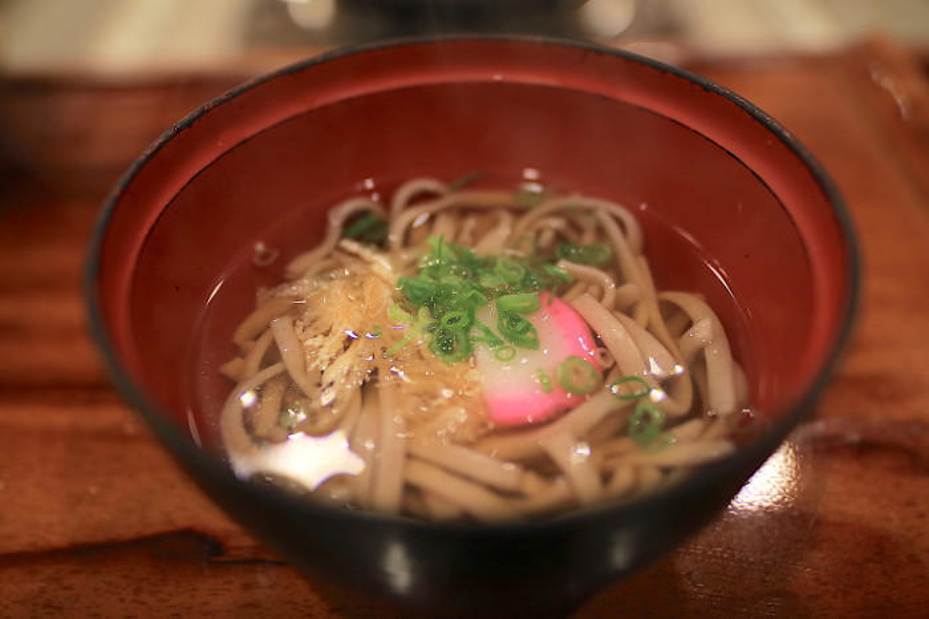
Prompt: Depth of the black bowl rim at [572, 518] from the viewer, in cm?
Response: Roughly 16.6 cm.

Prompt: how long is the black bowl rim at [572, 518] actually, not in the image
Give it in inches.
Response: Roughly 5.2 in.

